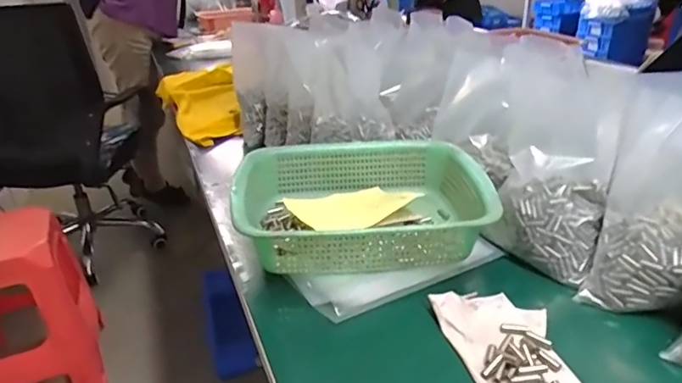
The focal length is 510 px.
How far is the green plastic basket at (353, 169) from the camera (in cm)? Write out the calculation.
Edge pixels: (230, 212), (500, 202)
Physical size ≈ 33.7 cm
Apparent size = √((500 − 230)² + (212 − 202)²) = 270 px
Depth = focal length × physical size ÷ apparent size = 510 × 33.7 ÷ 270 = 63.7 cm
